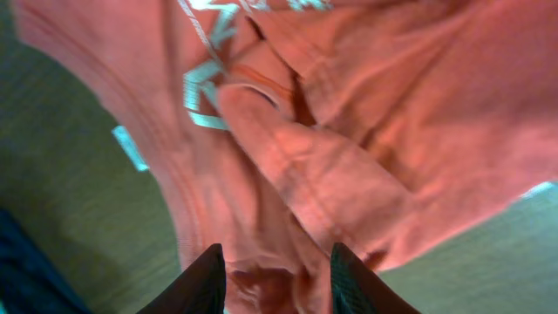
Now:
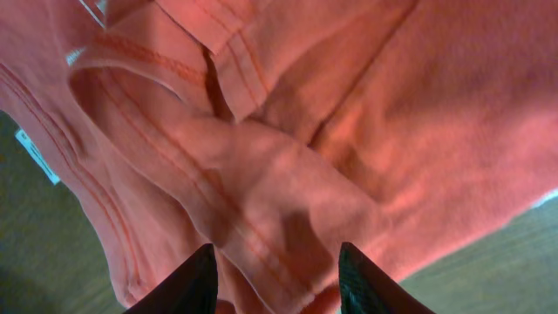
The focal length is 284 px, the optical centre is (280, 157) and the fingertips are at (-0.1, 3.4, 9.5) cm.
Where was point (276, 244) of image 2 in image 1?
[338, 218]
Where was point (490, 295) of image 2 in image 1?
[490, 267]
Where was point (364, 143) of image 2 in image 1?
[403, 146]
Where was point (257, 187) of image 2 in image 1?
[328, 175]
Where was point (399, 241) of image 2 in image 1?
[424, 221]
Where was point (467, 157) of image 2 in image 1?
[478, 159]
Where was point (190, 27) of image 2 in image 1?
[289, 60]
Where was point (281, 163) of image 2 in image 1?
[344, 159]
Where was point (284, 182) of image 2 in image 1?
[346, 173]
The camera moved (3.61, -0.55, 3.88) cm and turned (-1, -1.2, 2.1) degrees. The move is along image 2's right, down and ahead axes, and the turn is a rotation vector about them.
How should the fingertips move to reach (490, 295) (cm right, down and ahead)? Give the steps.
Same point in image 1: (490, 267)
Lens distortion: small
With the camera's turn undone = (490, 267) rotated by (1, 1.2, -2.1) degrees = (502, 255)
Shift in y = 255 - 295 = -40 px
Pixels from centre = 255 - 157 = 98 px
Depth = (focal length * move down - pixels from centre * move ahead) / shift = (284 * (-0.55) - 98 * 3.88) / (-40) = (-156.2 - 380.24) / (-40) = -536.44 / (-40) = 13.4 cm
Right of the camera ~ 10.1 cm
Down from the camera ~ 6.6 cm
Offset = (right, down, depth) - fingertips = (10.1, 6.6, 13.4) - (-0.1, 3.4, 9.5) = (10.2, 3.2, 3.9) cm
Is that point where the fingertips would close? no
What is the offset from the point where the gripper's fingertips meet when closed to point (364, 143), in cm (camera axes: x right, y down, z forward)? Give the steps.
Same point in image 1: (403, 146)
Lens distortion: small
With the camera's turn undone = (403, 146) rotated by (1, 1.2, -2.1) degrees = (410, 136)
Shift in x = 410 - 364 = 46 px
Pixels from centre = 410 - 280 = 130 px
Depth = (focal length * move right - pixels from centre * move ahead) / shift = (284 * 3.61 - 130 * 3.88) / 46 = (1025.24 - 504.4) / 46 = 520.84 / 46 = 11.3 cm
Right of the camera = (x - centre x) * depth / focal length = (364 - 280) * 11.3 / 284 = 3.3 cm
Down from the camera = (y - centre y) * depth / focal length = (143 - 157) * 11.3 / 284 = -0.6 cm
Offset = (right, down, depth) - fingertips = (3.3, -0.6, 11.3) - (-0.1, 3.4, 9.5) = (3.4, -4.0, 1.8) cm
Is that point where the fingertips would close? no
